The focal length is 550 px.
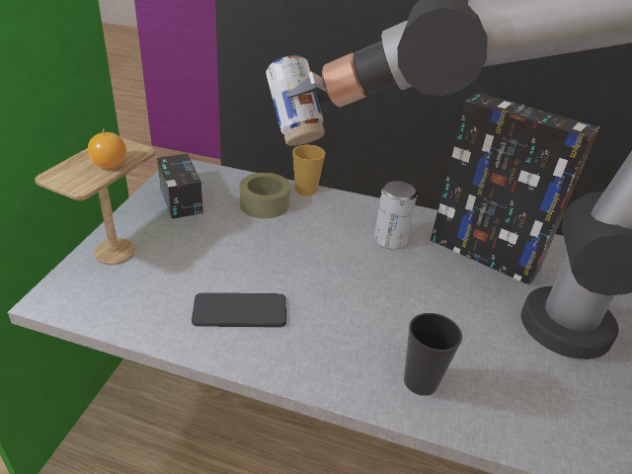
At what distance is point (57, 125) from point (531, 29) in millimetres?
926

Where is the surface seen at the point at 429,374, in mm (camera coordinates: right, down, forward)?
(158, 194, 781)

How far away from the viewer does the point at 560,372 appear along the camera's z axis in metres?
0.875

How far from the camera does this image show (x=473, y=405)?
0.811 m

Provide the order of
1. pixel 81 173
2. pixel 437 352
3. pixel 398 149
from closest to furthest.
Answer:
pixel 437 352 < pixel 81 173 < pixel 398 149

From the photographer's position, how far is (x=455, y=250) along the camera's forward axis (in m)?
1.101

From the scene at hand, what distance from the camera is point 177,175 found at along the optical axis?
111.2 cm

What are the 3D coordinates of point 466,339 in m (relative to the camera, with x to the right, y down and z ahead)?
(0.246, 0.168, 0.916)

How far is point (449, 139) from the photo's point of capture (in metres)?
1.444

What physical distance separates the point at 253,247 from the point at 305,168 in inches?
8.89

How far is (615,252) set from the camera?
788mm

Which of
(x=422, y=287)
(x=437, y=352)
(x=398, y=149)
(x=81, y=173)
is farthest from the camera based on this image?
(x=398, y=149)

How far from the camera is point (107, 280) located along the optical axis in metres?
0.958

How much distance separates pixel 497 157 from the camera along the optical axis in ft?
3.156

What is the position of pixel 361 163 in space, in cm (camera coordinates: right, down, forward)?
(12.8, -20.7, 155.2)

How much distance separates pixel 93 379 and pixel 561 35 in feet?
4.571

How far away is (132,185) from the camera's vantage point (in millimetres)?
2438

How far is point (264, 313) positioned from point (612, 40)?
2.018ft

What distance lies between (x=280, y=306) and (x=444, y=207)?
38.0 centimetres

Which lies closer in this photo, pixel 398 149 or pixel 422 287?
pixel 422 287

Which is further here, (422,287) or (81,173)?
(422,287)

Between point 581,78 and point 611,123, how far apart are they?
0.135m
